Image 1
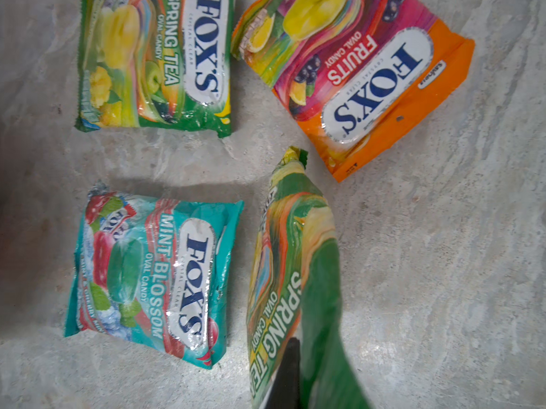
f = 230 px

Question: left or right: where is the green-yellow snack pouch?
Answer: left

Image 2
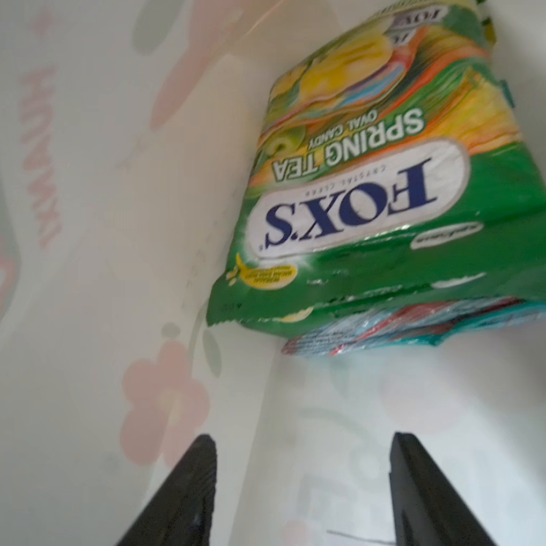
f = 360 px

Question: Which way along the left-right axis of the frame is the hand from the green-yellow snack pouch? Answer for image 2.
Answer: left

